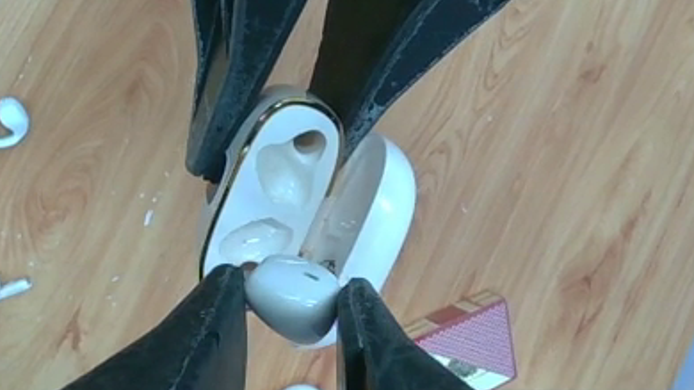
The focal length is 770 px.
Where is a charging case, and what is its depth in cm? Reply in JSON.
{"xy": [310, 211], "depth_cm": 17.5}
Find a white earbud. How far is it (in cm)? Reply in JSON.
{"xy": [11, 114], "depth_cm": 38.0}
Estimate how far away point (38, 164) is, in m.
0.396
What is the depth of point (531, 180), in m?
0.554
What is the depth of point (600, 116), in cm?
57.5
